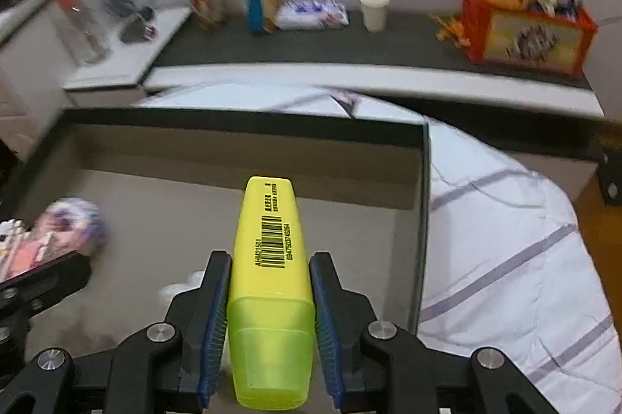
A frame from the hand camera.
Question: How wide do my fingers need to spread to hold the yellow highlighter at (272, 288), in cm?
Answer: Roughly 2.4 cm.

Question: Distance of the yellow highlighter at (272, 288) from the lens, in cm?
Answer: About 10.0 cm.

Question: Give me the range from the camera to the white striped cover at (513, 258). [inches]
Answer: Roughly 7.0 in.

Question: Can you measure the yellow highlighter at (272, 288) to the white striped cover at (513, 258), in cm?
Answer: Just about 16.5 cm.

